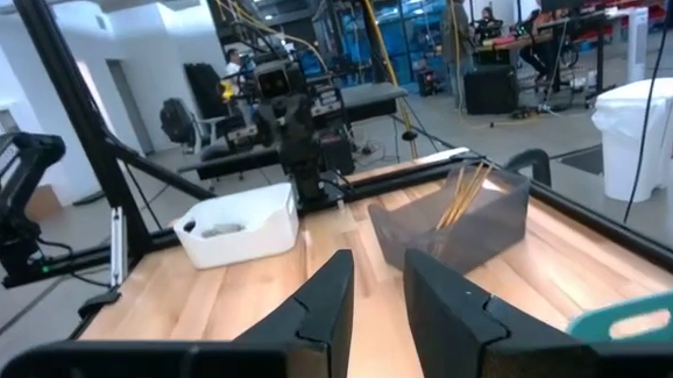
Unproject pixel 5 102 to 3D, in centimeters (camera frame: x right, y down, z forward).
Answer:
(-353.8, -92.0, 412.7)

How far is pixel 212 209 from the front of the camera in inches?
28.97

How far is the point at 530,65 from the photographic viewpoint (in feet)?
14.637

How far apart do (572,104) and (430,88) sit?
6.557 ft

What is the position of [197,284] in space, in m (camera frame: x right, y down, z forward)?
(-0.221, 0.152, 0.602)

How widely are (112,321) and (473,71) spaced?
15.189 feet

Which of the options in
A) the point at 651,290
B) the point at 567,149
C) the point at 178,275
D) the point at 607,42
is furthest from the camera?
the point at 607,42

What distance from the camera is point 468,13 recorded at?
15.995 ft

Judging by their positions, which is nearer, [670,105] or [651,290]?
[651,290]

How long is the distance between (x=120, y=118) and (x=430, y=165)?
5303mm

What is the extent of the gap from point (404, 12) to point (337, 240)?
521.0 centimetres

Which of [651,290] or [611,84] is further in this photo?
[611,84]

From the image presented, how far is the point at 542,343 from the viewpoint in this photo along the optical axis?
0.057 metres

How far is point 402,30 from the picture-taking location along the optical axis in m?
5.202

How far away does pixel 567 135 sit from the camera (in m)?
3.214

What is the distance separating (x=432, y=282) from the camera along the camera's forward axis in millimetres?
82

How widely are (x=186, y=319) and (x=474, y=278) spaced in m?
0.382

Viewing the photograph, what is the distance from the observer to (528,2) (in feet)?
15.493

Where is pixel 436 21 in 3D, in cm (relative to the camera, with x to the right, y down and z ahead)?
(135.8, -227.8, 511.6)

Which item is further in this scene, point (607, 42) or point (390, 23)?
point (390, 23)

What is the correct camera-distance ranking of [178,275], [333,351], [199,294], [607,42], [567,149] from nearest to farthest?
[333,351]
[199,294]
[178,275]
[567,149]
[607,42]

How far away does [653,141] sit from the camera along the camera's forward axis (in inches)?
72.75

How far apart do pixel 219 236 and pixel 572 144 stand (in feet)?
10.484
